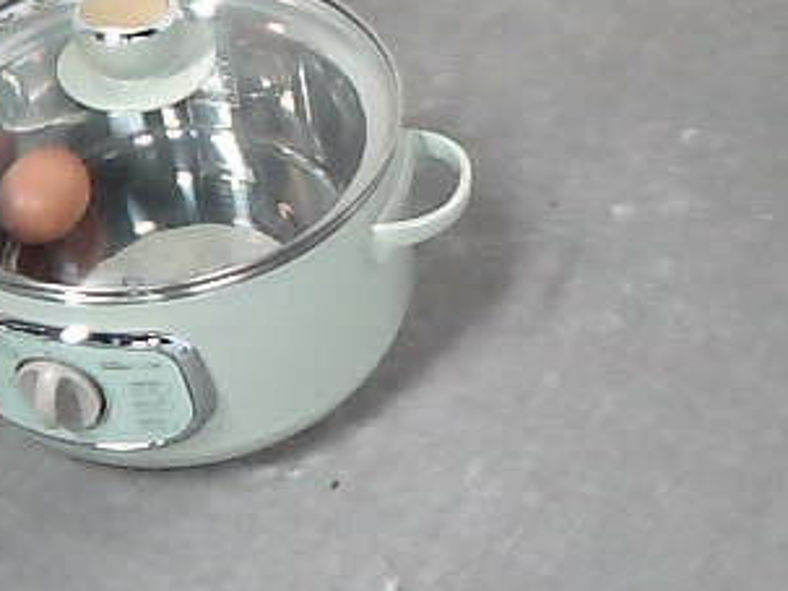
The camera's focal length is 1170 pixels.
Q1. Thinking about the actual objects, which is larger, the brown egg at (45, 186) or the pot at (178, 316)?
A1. the pot

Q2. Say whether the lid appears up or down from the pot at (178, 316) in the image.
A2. up

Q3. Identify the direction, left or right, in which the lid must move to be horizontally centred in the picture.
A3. right

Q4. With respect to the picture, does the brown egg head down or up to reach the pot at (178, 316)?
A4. down

